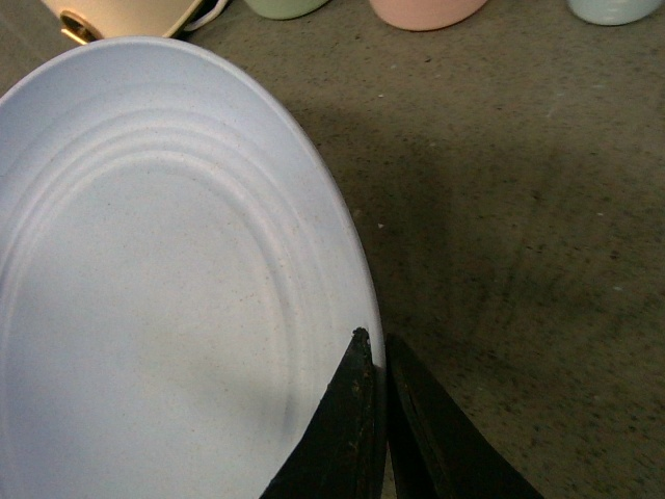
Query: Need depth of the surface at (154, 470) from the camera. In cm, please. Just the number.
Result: 14.1
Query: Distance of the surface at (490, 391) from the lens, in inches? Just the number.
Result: 7.7
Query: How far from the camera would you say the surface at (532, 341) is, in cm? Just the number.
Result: 19.9
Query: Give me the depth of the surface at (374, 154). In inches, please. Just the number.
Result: 10.8
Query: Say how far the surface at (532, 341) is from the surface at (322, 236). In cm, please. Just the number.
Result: 13.7
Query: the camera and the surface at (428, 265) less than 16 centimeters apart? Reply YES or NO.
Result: NO
